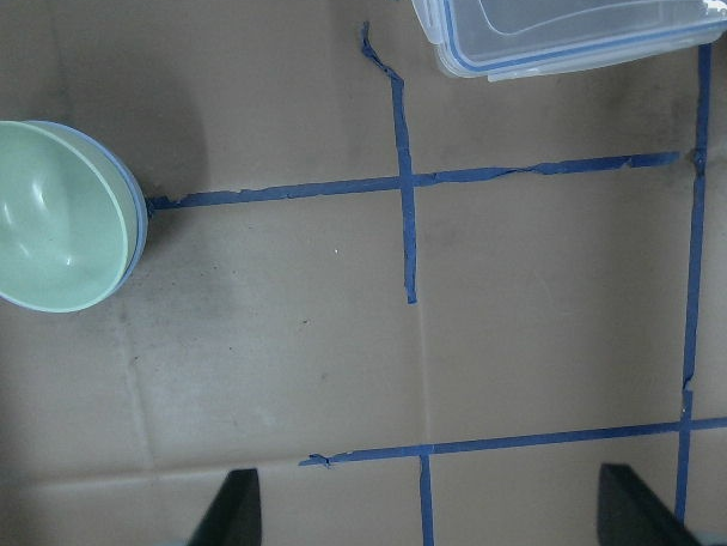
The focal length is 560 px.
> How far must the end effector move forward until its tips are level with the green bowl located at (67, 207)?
~27.4 centimetres
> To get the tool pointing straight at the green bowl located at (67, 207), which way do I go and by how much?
left by 25.5 centimetres / up by 8.2 centimetres
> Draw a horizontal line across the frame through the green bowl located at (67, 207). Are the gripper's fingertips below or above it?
below
